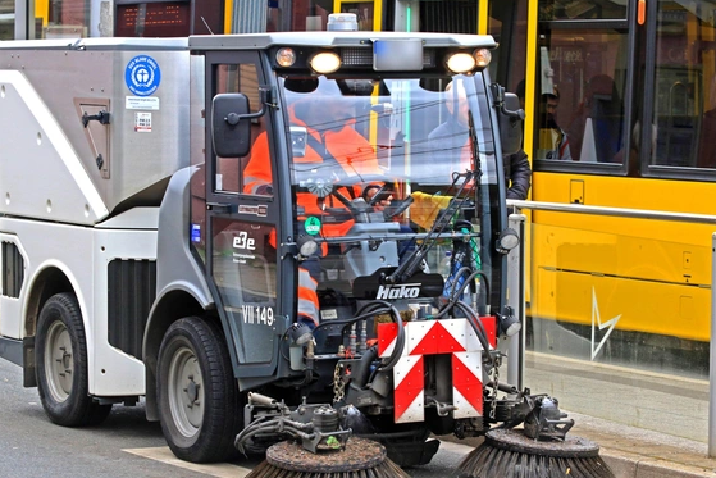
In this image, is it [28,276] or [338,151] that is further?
[28,276]

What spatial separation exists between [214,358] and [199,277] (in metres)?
0.48

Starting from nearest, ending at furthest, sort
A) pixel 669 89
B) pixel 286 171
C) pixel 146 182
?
pixel 286 171
pixel 146 182
pixel 669 89

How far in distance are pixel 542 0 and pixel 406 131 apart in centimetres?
393

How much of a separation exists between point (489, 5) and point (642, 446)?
4.44 metres

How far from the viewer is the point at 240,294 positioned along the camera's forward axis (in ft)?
26.6

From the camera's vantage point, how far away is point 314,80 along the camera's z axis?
783cm

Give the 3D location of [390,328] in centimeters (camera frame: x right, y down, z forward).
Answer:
(16, 44, 754)

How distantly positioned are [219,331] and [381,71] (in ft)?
5.50

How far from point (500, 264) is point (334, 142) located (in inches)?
45.8

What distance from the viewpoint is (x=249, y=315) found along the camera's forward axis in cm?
804

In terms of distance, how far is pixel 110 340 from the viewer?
913 cm

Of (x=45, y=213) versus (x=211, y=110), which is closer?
(x=211, y=110)

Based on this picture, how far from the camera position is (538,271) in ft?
31.3

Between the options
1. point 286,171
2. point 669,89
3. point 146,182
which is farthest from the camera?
point 669,89

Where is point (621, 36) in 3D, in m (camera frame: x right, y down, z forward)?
(1.89, -1.45, 11.08)

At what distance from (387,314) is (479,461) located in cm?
92

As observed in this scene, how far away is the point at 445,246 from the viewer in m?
8.04

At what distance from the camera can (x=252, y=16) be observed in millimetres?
14181

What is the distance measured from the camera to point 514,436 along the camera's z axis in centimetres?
786

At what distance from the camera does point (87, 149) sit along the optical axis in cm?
927

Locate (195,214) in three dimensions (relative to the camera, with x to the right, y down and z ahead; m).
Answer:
(-0.90, -0.13, 8.44)

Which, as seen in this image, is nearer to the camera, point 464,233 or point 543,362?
point 464,233
